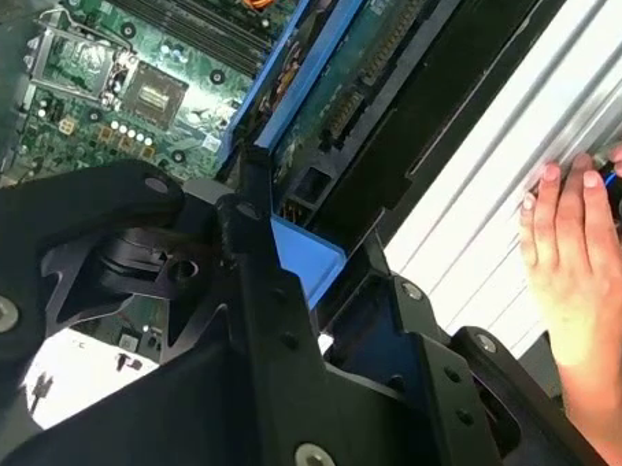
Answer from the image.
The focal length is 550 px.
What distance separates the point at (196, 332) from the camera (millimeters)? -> The point at (196, 332) sits about 98 millimeters away.
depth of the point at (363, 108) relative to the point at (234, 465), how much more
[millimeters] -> It's 59 millimeters deeper.
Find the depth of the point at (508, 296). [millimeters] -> Approximately 563 millimeters.
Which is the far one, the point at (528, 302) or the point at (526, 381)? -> I think the point at (528, 302).
